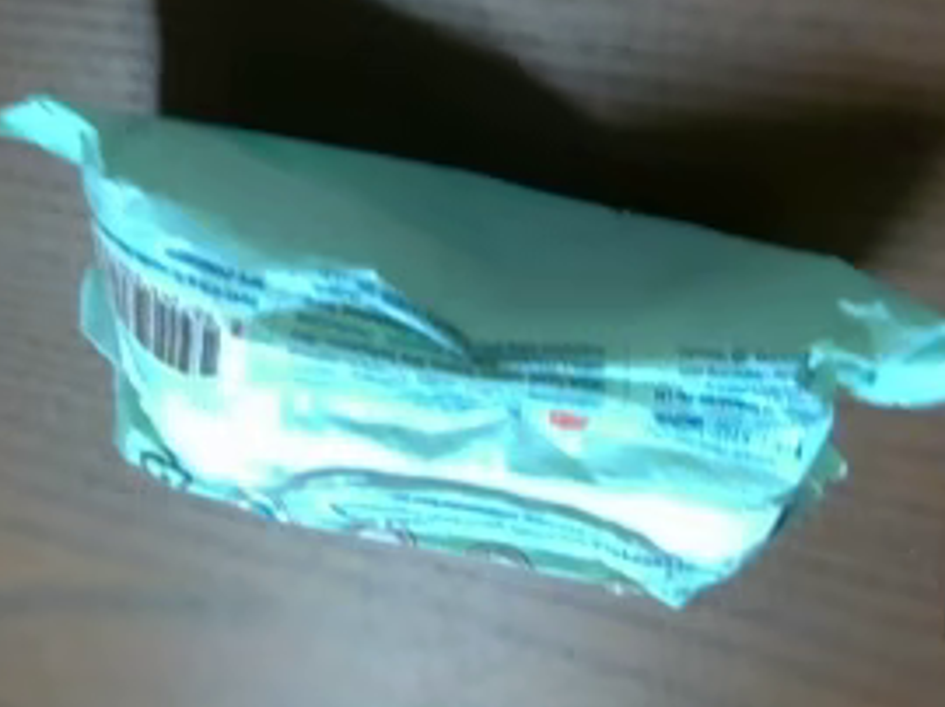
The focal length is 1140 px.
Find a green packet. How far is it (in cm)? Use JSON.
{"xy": [470, 365], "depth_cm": 14.4}
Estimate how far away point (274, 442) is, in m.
0.160
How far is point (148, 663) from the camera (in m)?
0.250
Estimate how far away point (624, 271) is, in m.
0.151
